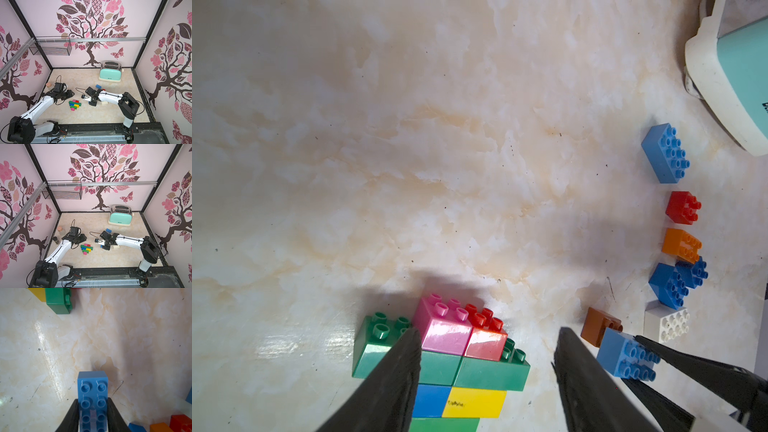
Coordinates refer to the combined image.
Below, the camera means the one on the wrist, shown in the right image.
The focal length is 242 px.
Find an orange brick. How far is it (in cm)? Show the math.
Location: (680, 244)
Opposite edges: (664, 238), (697, 250)
Size in pixels = √((697 - 664)² + (250 - 238)²) = 35 px
Real size ≈ 4.6 cm
Distance from the camera = focal length · real size / size in pixels = 242 · 4.6 / 35 = 31.8 cm
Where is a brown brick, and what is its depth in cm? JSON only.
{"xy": [599, 326], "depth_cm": 25.0}
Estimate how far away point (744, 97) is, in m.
0.315
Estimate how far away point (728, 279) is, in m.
0.427
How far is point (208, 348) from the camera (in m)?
0.128
